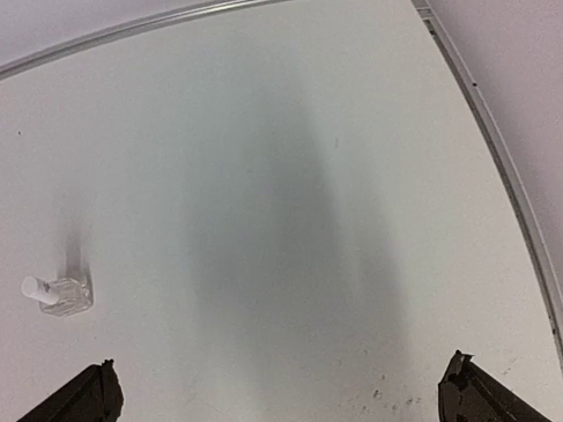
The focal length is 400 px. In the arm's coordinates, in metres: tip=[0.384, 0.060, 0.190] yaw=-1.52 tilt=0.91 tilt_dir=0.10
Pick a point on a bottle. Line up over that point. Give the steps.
Bottle: pixel (67, 295)
Going straight down, the gripper lands at: (304, 372)
Error right in the picture ≈ -0.189 m
Error up in the picture ≈ 0.051 m
Picture right, in the arm's axes = (cos(yaw), sin(yaw)) = (cos(-1.52), sin(-1.52)) = (0.051, -0.999)
Picture up, in the arm's axes = (-sin(yaw), cos(yaw)) = (0.999, 0.051)
Move = error right × picture right + error up × picture up = -0.189 × (0.051, -0.999) + 0.051 × (0.999, 0.051) = (0.041, 0.191) m
Target = tip + move = (0.384, 0.060) + (0.041, 0.191) = (0.425, 0.251) m
Distance to move = √(0.041² + 0.191²) = 0.195 m
Lined up already (within 0.02 m)? 0.195 ≥ 0.02, so no
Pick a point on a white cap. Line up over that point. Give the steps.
White cap: pixel (37, 289)
Going straight down, the gripper lands at: (304, 372)
Error right in the picture ≈ -0.189 m
Error up in the picture ≈ 0.047 m
Picture right, in the arm's axes = (cos(yaw), sin(yaw)) = (cos(-1.52), sin(-1.52)) = (0.051, -0.999)
Picture up, in the arm's axes = (-sin(yaw), cos(yaw)) = (0.999, 0.051)
Move = error right × picture right + error up × picture up = -0.189 × (0.051, -0.999) + 0.047 × (0.999, 0.051) = (0.037, 0.191) m
Target = tip + move = (0.384, 0.060) + (0.037, 0.191) = (0.421, 0.251) m
Distance to move = √(0.037² + 0.191²) = 0.195 m
Lined up already (within 0.02 m)? 0.195 ≥ 0.02, so no
